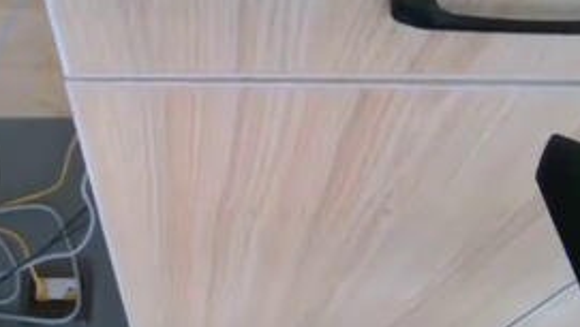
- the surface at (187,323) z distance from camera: 720 millimetres
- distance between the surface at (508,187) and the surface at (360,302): 243 millimetres
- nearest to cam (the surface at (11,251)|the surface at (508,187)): the surface at (508,187)
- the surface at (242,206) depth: 492 millimetres
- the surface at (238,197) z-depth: 477 millimetres
